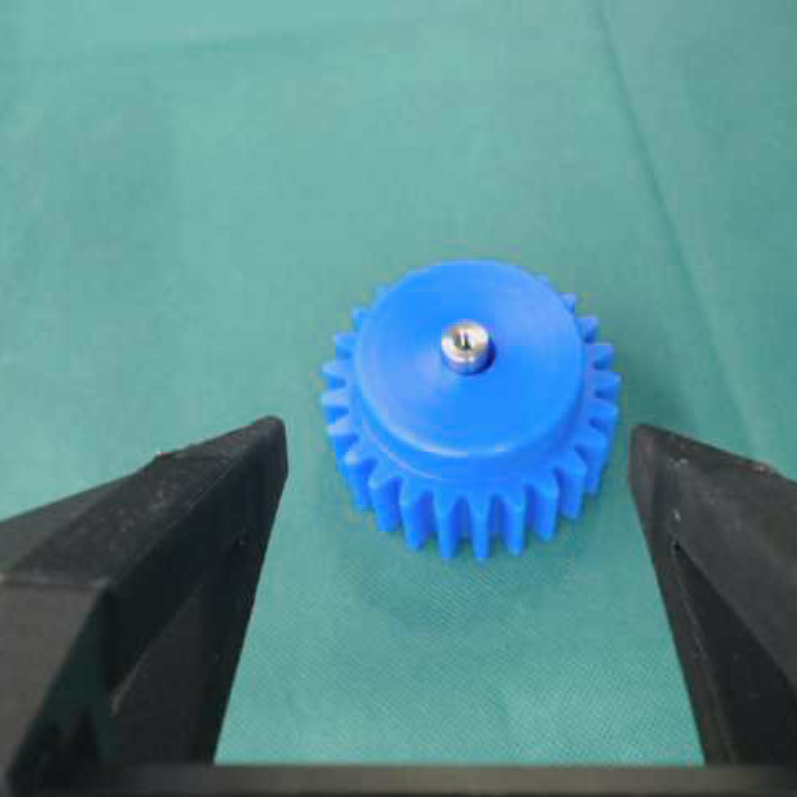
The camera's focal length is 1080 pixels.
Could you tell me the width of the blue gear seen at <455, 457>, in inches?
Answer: About 3.1 inches.
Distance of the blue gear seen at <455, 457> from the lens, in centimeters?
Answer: About 26.0 centimeters.
